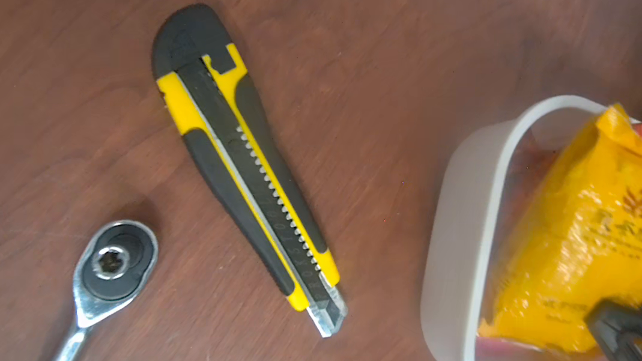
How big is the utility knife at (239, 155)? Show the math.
True size ≈ 16.5 cm
Edge pixels: (172, 15), (326, 336)
Apparent size = √((326 − 172)² + (336 − 15)²) = 356 px
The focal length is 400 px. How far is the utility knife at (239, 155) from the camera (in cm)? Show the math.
Distance from the camera = focal length × true size ÷ apparent size = 400 × 16.5 ÷ 356 = 18.5 cm
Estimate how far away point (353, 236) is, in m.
0.231
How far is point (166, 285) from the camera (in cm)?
19.3
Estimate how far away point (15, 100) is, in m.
0.171
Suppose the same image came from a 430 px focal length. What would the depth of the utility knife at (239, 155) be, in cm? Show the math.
Distance from the camera = focal length × true size ÷ apparent size = 430 × 16.5 ÷ 356 = 19.9 cm
